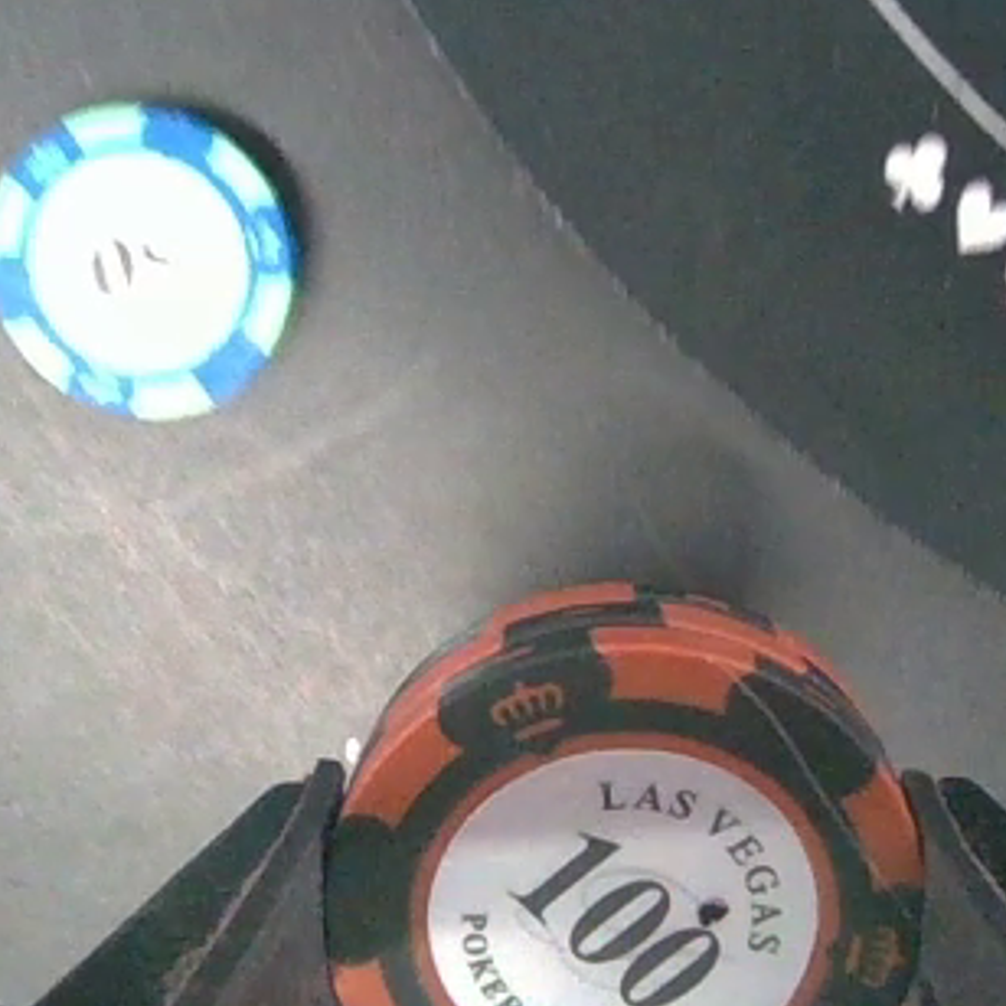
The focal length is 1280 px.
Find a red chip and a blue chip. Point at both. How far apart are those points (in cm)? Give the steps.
Red chip: at (622, 886), depth: about 8.6 cm
Blue chip: at (142, 259), depth: about 16.7 cm
Offset in the image plane: about 7.9 cm
Depth offset = 16.7 - 8.6 = 8.1 cm
Straight-line distance = sqrt(offset in the image plane^2 + depth offset^2) = sqrt(7.9^2 + 8.1^2) = 11.3 cm
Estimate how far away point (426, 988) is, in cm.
8.8
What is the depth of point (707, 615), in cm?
8.7
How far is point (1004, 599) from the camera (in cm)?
18.3
